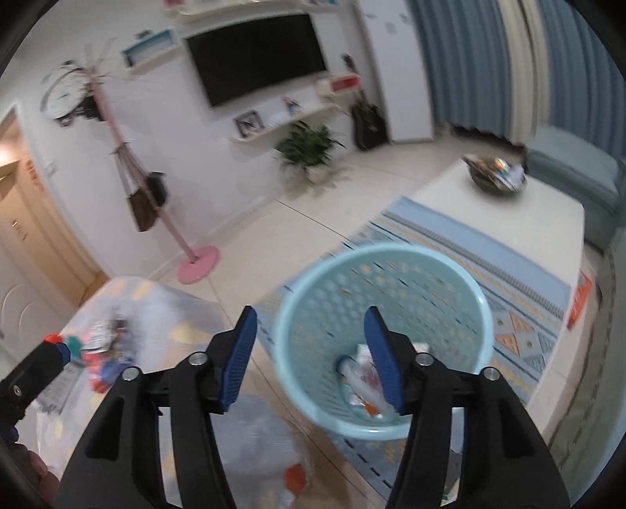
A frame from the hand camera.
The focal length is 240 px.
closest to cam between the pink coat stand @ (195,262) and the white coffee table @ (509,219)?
the white coffee table
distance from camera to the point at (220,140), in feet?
4.9 feet
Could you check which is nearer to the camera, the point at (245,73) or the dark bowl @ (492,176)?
the dark bowl @ (492,176)
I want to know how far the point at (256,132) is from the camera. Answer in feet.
5.2 feet
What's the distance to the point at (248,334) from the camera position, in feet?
0.3 feet
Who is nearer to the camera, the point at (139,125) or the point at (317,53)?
the point at (139,125)
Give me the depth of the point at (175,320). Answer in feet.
0.8 feet
